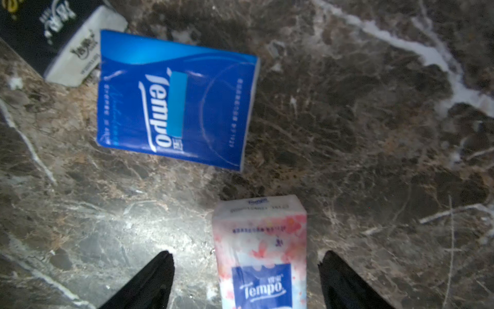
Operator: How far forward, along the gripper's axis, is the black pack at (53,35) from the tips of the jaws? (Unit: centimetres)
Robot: 3.8 centimetres ahead.
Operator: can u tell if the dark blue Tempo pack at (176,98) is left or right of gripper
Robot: Left, I think.
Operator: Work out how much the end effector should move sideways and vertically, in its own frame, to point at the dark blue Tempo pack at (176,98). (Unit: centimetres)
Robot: Go 3.3 centimetres to the left and 7.5 centimetres up.
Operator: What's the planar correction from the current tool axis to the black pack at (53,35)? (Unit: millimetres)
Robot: To center the black pack at (53,35) on the tool axis, the gripper moves 94 millimetres to the left and 101 millimetres up.
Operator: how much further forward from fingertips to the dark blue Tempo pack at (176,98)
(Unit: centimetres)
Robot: 2.2 centimetres or so.
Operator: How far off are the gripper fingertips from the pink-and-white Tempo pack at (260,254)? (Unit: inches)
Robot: 0.3 inches in a straight line.
